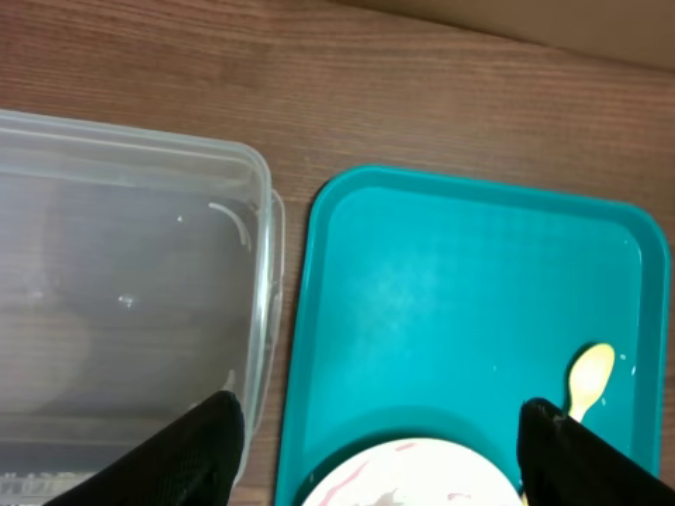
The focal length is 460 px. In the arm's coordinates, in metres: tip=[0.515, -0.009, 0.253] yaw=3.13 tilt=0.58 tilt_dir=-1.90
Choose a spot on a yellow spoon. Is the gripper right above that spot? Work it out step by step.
Yellow spoon: pixel (592, 367)
Going straight down, the gripper lands at: (313, 328)
Offset right in the image ≈ 0.222 m
Offset up in the image ≈ -0.031 m
Image right, in the arm's axes = (cos(yaw), sin(yaw)) = (cos(3.13), sin(3.13)) = (-1.000, 0.012)
Image up, in the arm's axes = (-sin(yaw), cos(yaw)) = (-0.012, -1.000)
Move = offset right · image right + offset up · image up = 0.222 · (-1.000, 0.012) + (-0.031) · (-0.012, -1.000) = (-0.222, 0.034) m
Goal = tip + move = (0.515, -0.009) + (-0.222, 0.034) = (0.293, 0.025) m
Length of the move = √((-0.222)² + 0.034²) = 0.225 m
Lined up (within 0.02 m)? 0.225 ≥ 0.02, so no
